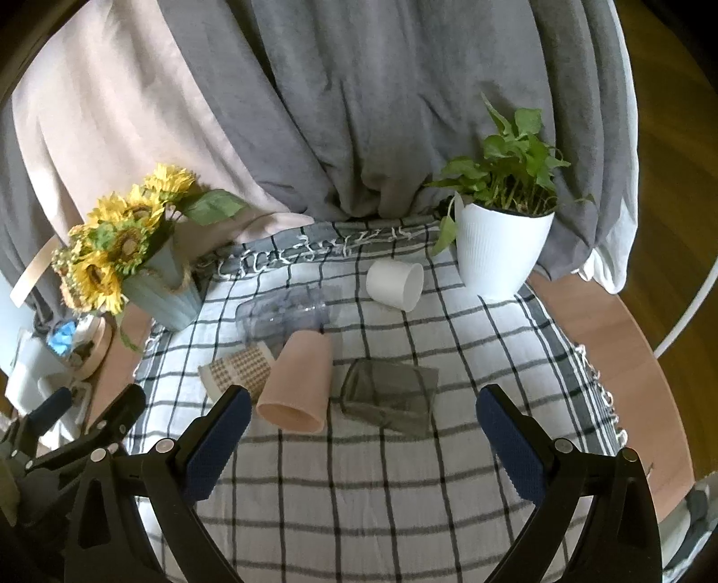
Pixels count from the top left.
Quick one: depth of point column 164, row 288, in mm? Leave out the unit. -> 355
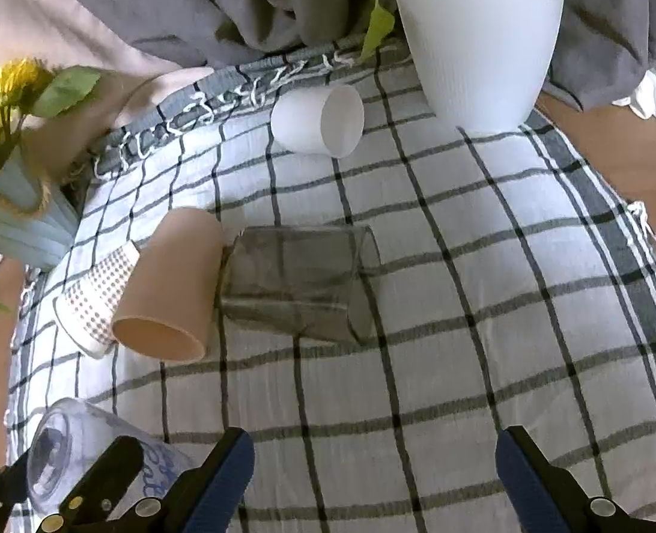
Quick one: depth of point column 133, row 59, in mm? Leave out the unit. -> 414
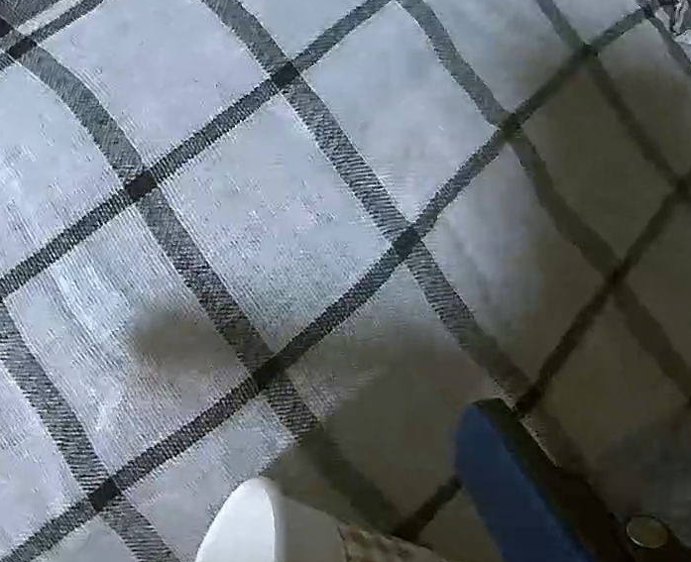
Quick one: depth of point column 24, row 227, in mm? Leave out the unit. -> 148
